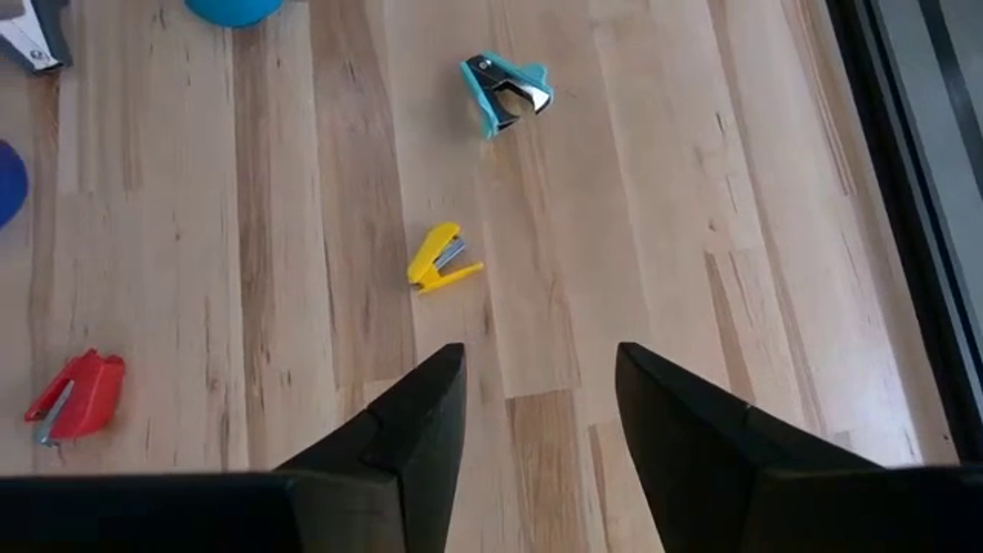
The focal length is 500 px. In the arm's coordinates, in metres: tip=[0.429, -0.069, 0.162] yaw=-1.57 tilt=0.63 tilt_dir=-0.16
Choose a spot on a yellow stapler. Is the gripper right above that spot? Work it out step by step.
Yellow stapler: pixel (441, 246)
Spot straight below the gripper: (485, 391)
Offset right in the picture ~ -0.026 m
Offset up in the picture ~ 0.074 m
Picture right, in the arm's axes = (cos(yaw), sin(yaw)) = (cos(-1.57), sin(-1.57)) = (0.001, -1.000)
Picture up, in the arm's axes = (-sin(yaw), cos(yaw)) = (1.000, 0.001)
Move = offset right * picture right + offset up * picture up = -0.026 * (0.001, -1.000) + 0.074 * (1.000, 0.001) = (0.074, 0.026) m
Target = tip + move = (0.429, -0.069) + (0.074, 0.026) = (0.503, -0.043) m
Distance to move = sqrt(0.074**2 + 0.026**2) = 0.078 m
Lined up (within 0.02 m)? 0.078 >= 0.02, so no
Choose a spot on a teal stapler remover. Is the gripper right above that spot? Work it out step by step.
Teal stapler remover: pixel (493, 76)
Spot straight below the gripper: (485, 391)
Offset right in the picture ~ 0.002 m
Offset up in the picture ~ 0.181 m
Picture right, in the arm's axes = (cos(yaw), sin(yaw)) = (cos(-1.57), sin(-1.57)) = (0.001, -1.000)
Picture up, in the arm's axes = (-sin(yaw), cos(yaw)) = (1.000, 0.001)
Move = offset right * picture right + offset up * picture up = 0.002 * (0.001, -1.000) + 0.181 * (1.000, 0.001) = (0.181, -0.002) m
Target = tip + move = (0.429, -0.069) + (0.181, -0.002) = (0.610, -0.071) m
Distance to move = sqrt(0.181**2 + (-0.002)**2) = 0.181 m
Lined up (within 0.02 m)? 0.181 >= 0.02, so no
